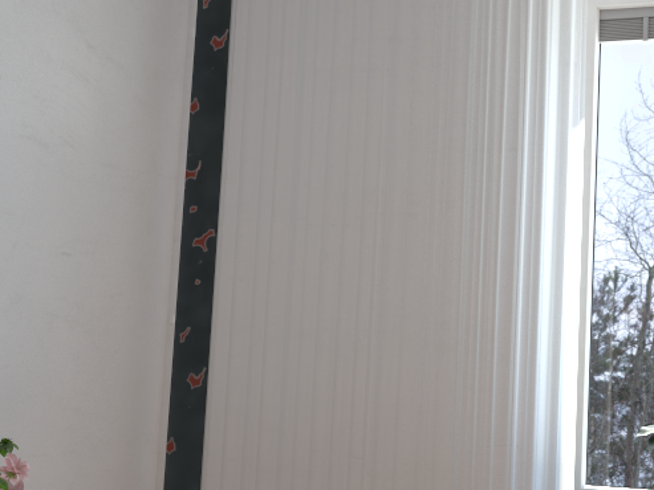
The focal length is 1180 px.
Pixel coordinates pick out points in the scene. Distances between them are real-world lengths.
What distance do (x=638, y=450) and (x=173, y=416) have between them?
1.32m

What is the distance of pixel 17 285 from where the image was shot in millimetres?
2789

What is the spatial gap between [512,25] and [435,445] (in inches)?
43.9

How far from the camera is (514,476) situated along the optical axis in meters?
2.92

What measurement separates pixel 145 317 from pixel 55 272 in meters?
0.45

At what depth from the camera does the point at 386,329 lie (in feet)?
10.2

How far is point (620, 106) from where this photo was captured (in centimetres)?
330

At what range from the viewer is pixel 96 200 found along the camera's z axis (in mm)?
3098

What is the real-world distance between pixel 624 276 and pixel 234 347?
3.60ft

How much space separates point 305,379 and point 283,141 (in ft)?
2.19

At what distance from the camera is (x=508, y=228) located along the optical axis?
3017 mm

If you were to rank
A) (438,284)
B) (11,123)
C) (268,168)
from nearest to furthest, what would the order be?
(11,123)
(438,284)
(268,168)

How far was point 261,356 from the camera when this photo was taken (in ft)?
10.7

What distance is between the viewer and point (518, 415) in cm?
294

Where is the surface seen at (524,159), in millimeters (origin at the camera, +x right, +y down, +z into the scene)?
(515, -222, 3054)

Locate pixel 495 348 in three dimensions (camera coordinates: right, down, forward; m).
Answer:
(0.43, 0.27, 2.98)

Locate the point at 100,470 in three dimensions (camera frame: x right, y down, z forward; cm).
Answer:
(-60, 60, 311)

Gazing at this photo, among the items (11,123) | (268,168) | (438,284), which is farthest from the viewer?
(268,168)

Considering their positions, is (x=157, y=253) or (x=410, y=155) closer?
(x=410, y=155)

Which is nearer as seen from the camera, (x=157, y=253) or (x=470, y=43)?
(x=470, y=43)

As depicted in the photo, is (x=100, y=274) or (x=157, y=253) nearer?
(x=100, y=274)

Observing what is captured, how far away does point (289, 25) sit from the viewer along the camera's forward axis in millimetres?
3340

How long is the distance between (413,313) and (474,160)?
43 centimetres
